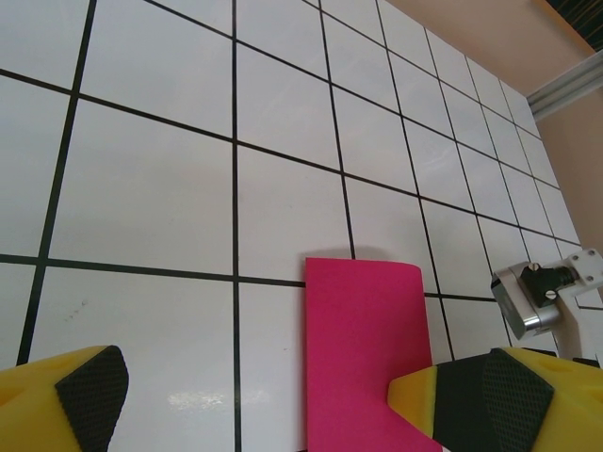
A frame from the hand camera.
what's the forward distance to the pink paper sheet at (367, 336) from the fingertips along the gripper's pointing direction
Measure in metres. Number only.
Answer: 0.129
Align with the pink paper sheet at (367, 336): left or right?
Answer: right
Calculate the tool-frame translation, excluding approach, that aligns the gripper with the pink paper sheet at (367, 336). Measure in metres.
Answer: right by 0.045, then down by 0.109
